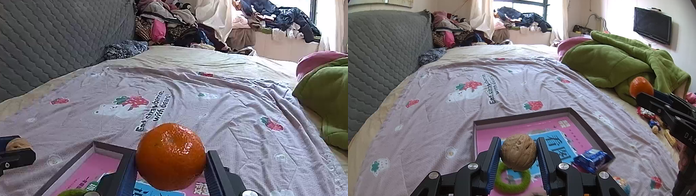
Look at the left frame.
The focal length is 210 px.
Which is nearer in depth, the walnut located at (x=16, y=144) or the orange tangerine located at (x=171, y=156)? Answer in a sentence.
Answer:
Pretty sure it's the orange tangerine.
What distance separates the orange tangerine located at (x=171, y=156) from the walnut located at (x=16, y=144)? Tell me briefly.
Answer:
approx 18.7 cm
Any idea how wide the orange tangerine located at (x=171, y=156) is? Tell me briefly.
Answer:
Looks like 3.8 cm.
